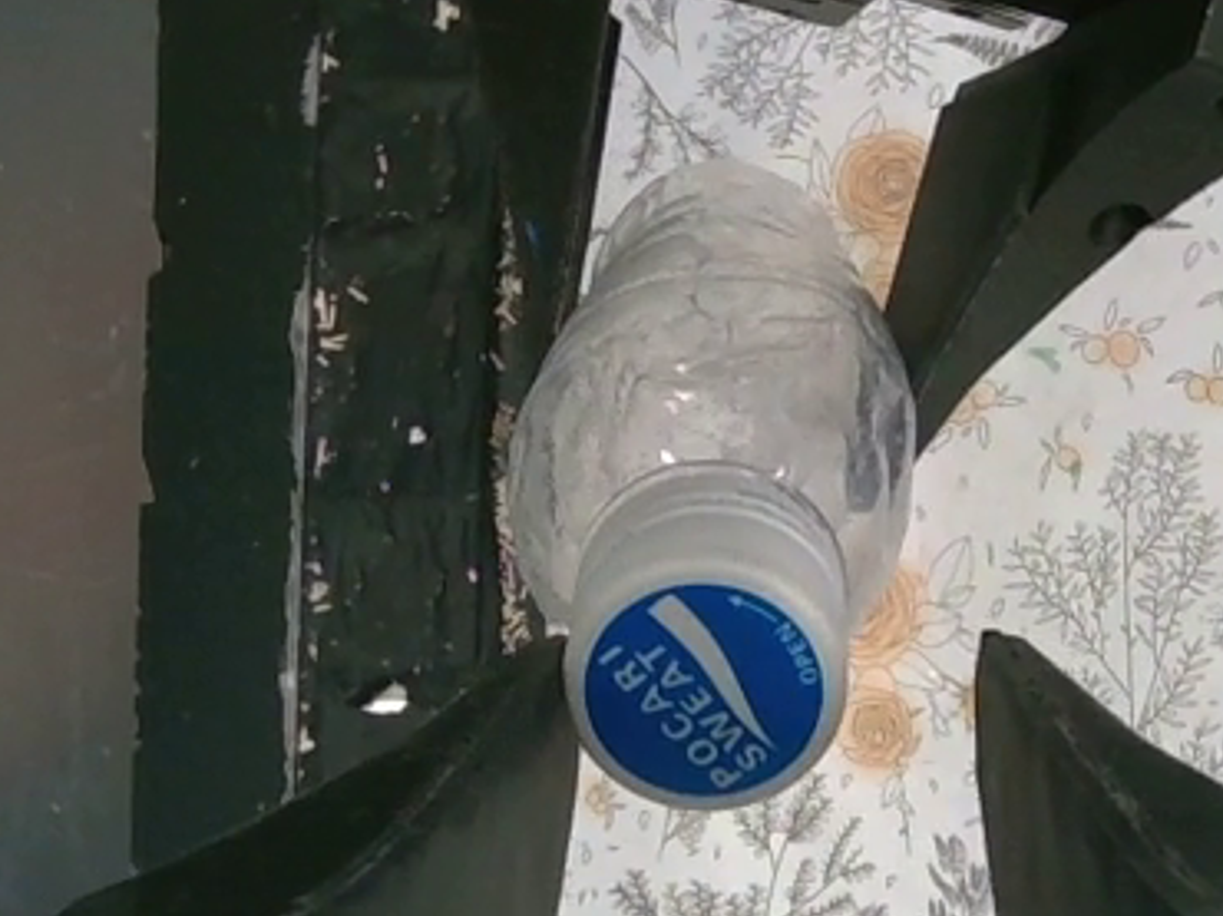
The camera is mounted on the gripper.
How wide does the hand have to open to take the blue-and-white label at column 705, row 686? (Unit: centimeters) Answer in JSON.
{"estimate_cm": 2.5}

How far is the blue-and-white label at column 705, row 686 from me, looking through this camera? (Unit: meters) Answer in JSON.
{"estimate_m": 0.134}

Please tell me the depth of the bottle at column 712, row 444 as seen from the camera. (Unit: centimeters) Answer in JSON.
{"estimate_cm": 16.5}

